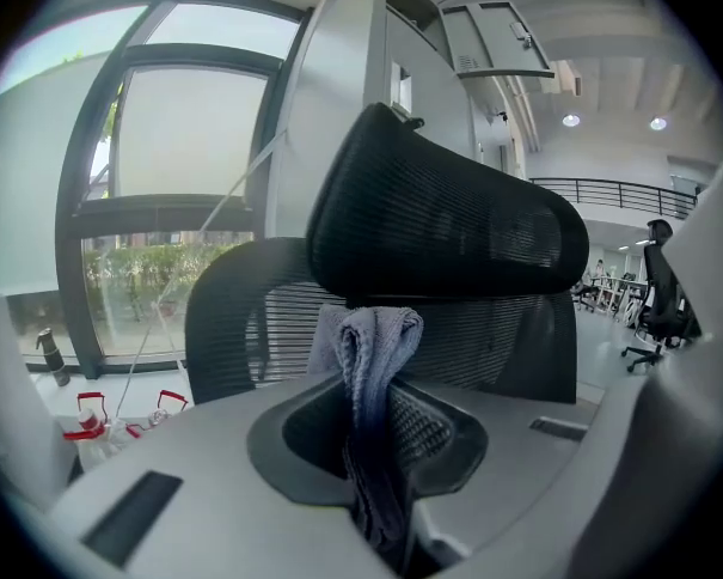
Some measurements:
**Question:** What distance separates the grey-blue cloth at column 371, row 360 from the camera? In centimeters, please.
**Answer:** 8.8cm

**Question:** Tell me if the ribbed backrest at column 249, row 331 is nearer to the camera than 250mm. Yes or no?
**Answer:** yes

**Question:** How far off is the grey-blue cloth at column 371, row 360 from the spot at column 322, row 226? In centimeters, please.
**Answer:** 7.6cm

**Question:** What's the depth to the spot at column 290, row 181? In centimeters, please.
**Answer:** 44.4cm

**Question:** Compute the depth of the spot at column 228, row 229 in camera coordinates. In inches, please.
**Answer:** 26.5in

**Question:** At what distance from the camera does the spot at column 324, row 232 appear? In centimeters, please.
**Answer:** 9.8cm

